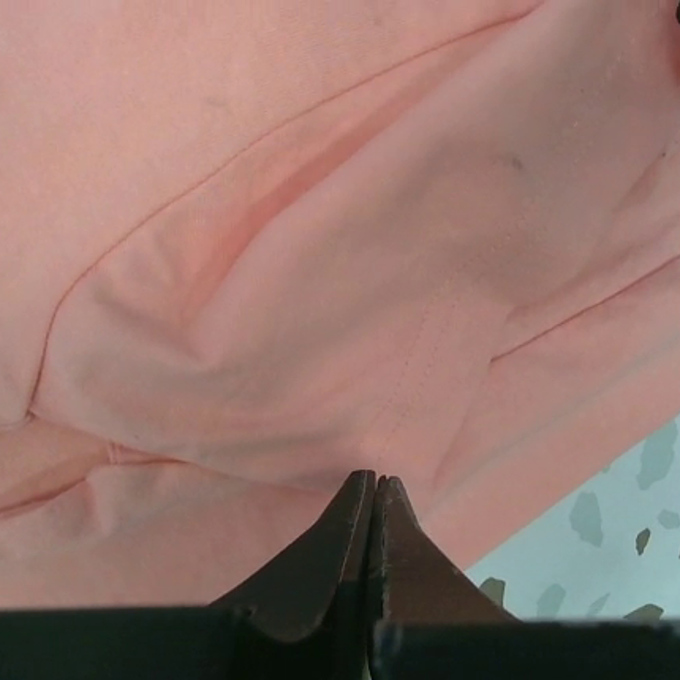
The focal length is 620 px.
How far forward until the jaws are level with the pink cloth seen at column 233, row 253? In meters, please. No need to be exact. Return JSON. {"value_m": 0.04}
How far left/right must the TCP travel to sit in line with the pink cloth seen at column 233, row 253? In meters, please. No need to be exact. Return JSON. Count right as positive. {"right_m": -0.03}
